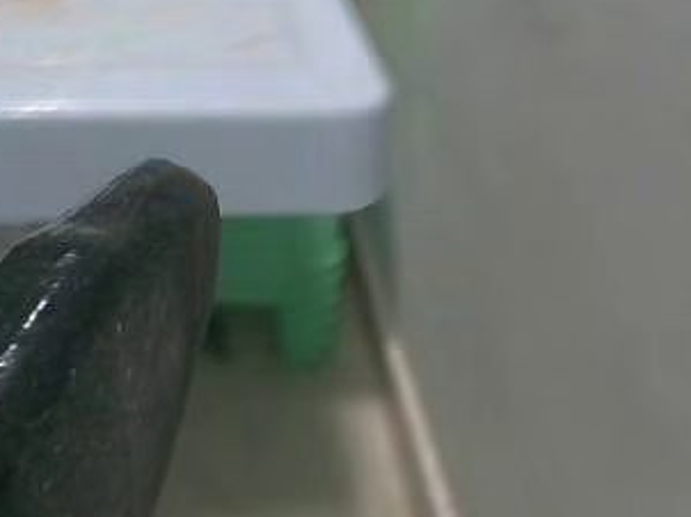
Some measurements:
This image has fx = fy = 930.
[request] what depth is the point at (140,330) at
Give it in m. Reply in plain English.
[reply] From the lens, the point at (140,330) is about 0.080 meters away.
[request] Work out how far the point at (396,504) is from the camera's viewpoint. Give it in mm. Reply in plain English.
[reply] Along the camera's viewing axis, the point at (396,504) is 1054 millimeters out.
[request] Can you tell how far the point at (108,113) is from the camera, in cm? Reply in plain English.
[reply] Relative to the camera, the point at (108,113) sits at a depth of 28.9 centimeters.
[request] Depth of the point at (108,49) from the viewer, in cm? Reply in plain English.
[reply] Looking through the camera, the point at (108,49) is about 32.4 centimeters away.
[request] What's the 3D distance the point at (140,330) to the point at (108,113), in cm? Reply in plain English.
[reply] distance from the point at (140,330) to the point at (108,113) is roughly 22.2 centimeters
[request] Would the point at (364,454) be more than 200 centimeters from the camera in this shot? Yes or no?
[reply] No.
